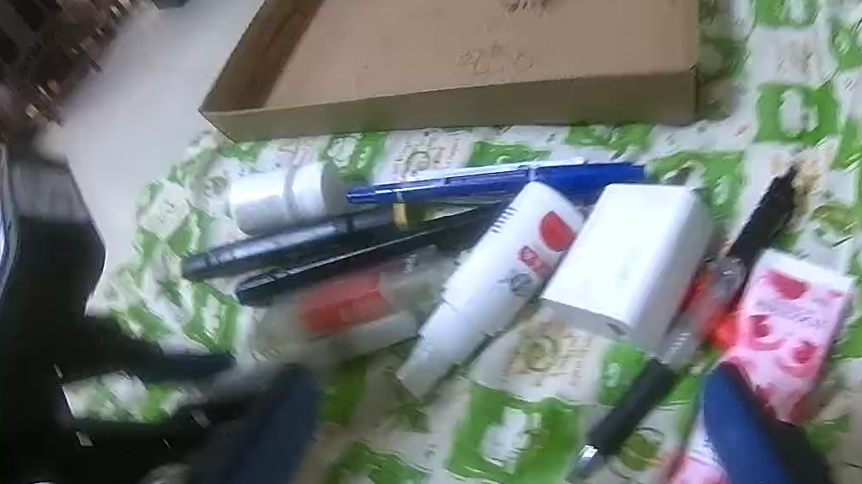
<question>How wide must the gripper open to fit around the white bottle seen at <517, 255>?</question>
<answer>about 28 mm</answer>
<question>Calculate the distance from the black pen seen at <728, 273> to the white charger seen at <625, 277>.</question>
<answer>about 40 mm</answer>
